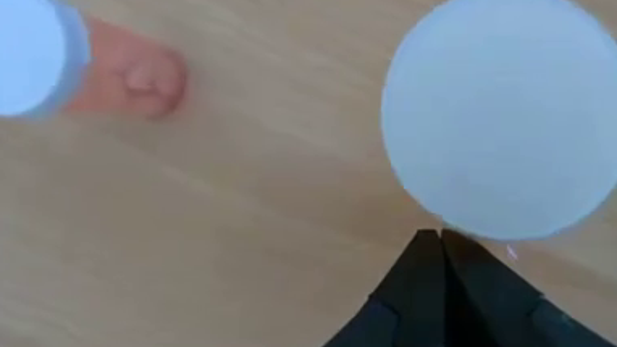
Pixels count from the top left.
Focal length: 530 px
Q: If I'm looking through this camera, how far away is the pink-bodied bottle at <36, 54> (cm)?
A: 10.8 cm.
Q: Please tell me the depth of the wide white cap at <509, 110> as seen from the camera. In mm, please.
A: Somewhere near 81 mm.
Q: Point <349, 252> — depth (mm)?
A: 158 mm or so.
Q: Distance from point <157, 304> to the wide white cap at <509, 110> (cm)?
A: Roughly 12.9 cm in a straight line.
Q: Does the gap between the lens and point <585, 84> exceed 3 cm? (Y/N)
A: Y
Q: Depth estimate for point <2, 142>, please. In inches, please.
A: 7.0 in from the camera.
